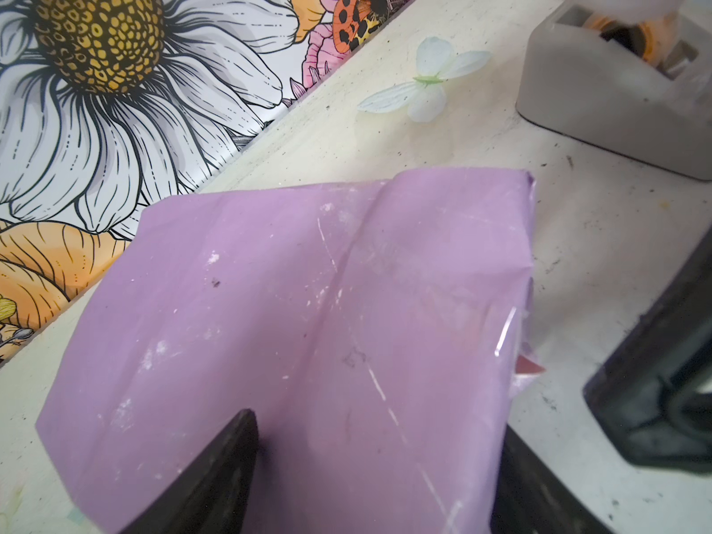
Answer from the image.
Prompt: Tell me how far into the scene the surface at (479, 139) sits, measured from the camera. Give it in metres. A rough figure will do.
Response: 0.21

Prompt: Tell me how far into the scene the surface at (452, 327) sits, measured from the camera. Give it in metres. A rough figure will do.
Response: 0.08

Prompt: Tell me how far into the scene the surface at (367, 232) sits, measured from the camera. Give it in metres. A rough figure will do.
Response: 0.11

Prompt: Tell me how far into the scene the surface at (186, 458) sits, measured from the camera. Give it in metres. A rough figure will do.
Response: 0.10

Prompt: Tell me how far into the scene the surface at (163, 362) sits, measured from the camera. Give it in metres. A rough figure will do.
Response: 0.12

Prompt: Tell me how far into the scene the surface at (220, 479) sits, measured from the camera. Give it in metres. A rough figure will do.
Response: 0.07

